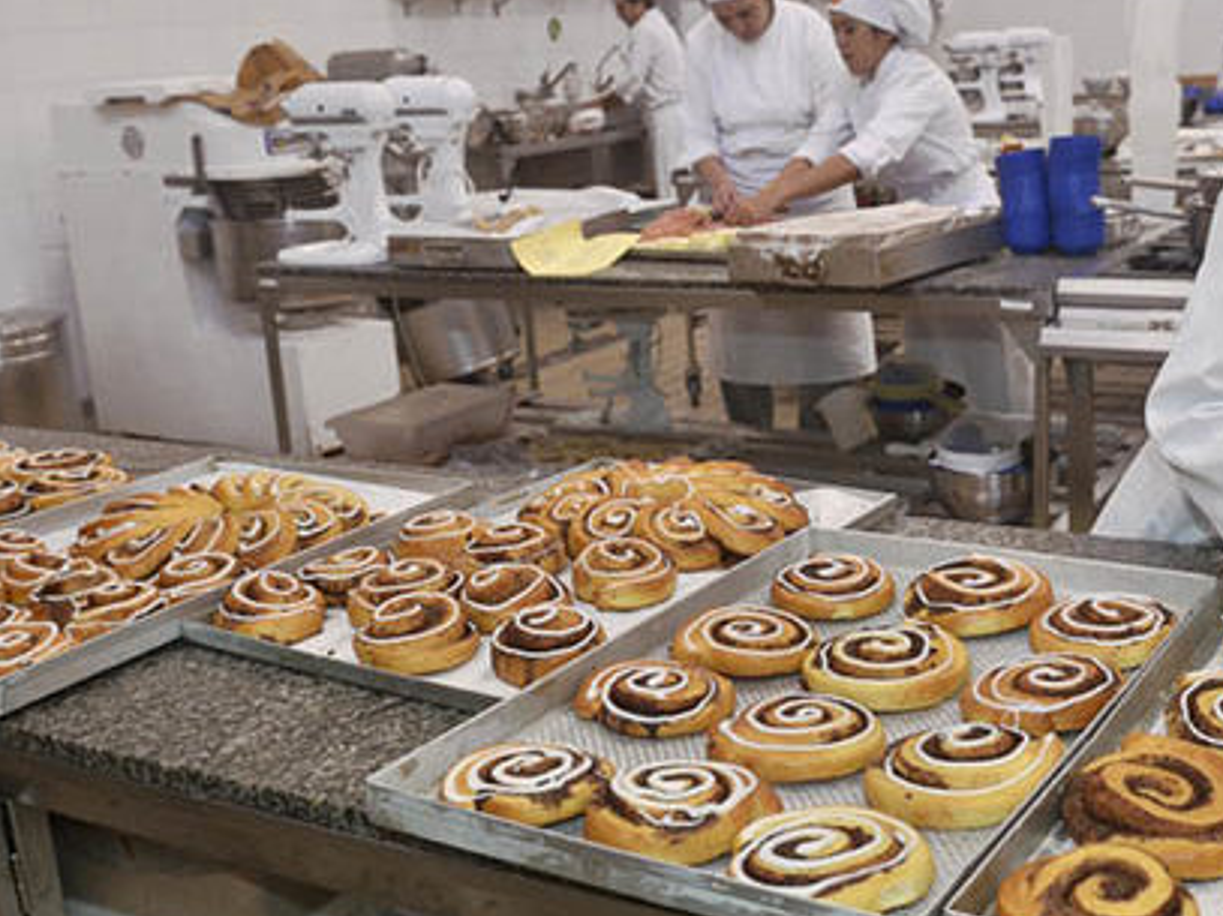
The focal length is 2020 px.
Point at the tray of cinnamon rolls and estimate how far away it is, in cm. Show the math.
Location: (806, 734)
Edges: (374, 818), (1209, 602)
Apparent size = sqrt((1209 - 374)**2 + (818 - 602)**2) = 862 px
Real size ~ 63.8 cm
Depth = focal length * real size / apparent size = 2020 * 63.8 / 862 = 149.5 cm
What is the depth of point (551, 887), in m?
1.368
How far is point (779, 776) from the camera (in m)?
1.459
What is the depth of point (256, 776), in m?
1.493
